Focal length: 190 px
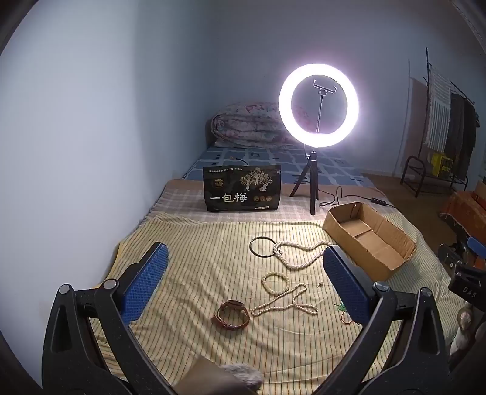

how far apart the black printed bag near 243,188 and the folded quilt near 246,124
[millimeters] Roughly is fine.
816 mm
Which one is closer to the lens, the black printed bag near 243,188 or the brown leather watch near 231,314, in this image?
The brown leather watch
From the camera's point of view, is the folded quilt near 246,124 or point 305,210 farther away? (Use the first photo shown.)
The folded quilt near 246,124
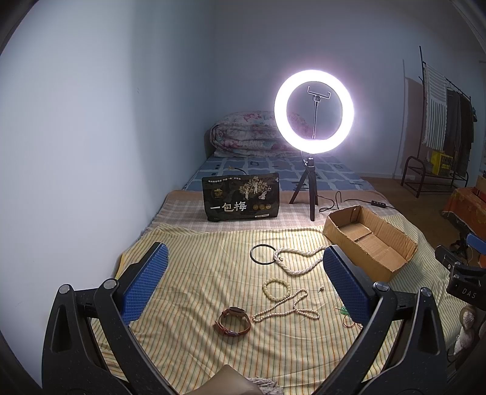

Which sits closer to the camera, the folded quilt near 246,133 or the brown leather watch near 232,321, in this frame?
The brown leather watch
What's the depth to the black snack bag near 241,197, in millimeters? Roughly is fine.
580 mm
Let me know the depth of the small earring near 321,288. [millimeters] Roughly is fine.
341 mm
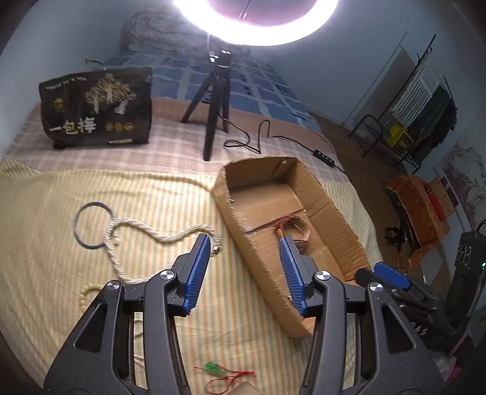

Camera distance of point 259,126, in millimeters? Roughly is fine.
487 mm
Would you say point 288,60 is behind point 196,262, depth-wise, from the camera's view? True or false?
True
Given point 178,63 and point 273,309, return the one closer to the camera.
Point 273,309
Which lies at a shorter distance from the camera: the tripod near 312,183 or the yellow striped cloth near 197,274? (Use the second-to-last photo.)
The yellow striped cloth
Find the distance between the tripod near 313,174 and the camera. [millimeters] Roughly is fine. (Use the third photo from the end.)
583 mm
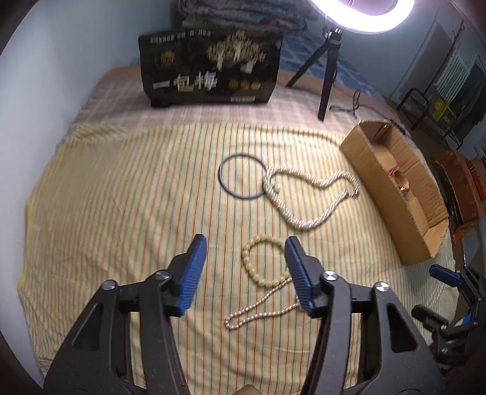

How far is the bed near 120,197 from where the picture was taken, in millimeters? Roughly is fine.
204 mm
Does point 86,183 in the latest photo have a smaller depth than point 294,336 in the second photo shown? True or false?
True
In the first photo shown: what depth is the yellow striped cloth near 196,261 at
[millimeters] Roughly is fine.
402 mm
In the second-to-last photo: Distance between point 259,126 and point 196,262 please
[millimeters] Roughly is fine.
456 mm
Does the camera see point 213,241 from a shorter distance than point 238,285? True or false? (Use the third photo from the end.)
False
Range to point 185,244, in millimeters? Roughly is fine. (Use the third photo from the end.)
485 mm
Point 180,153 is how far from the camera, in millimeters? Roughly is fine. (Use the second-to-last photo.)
334 mm
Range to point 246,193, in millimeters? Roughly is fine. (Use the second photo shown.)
578 mm
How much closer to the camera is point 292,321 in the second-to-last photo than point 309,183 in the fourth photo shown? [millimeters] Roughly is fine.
88 mm
